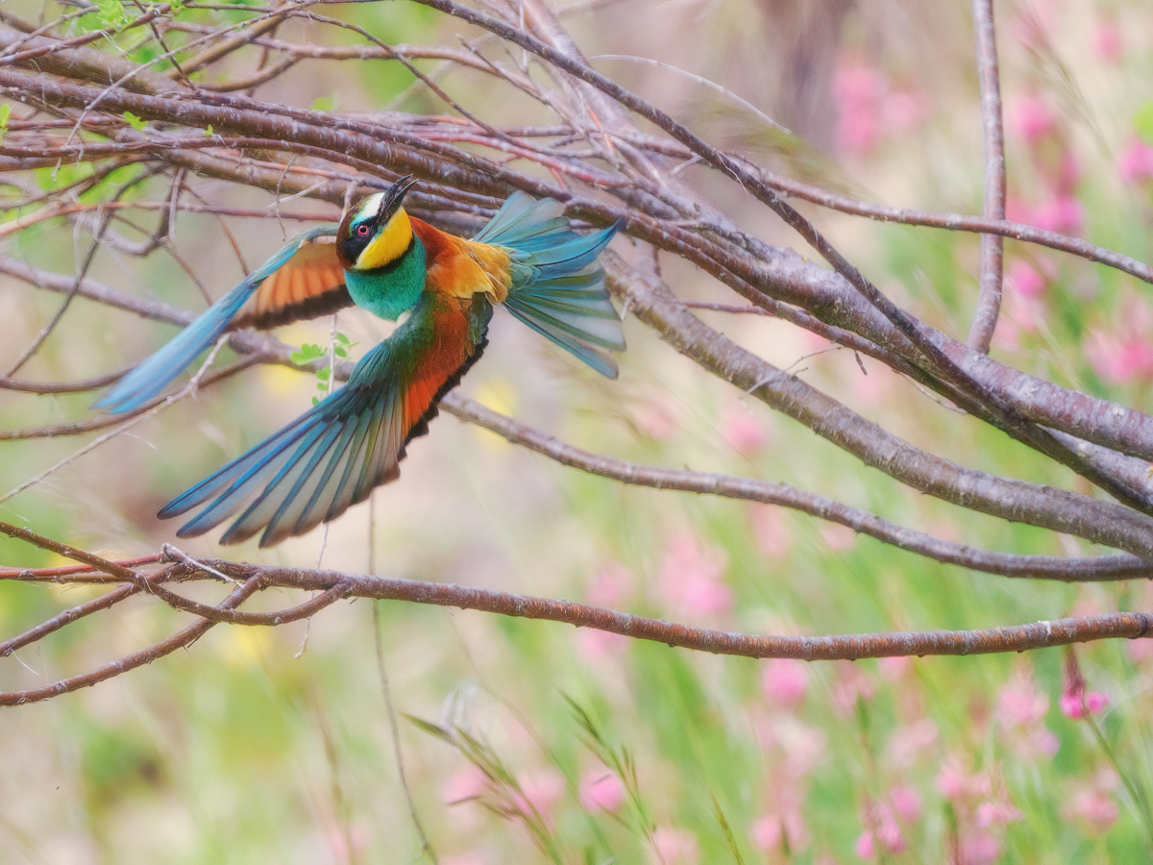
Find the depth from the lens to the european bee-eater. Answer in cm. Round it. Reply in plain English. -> The european bee-eater is at a depth of 51 cm.
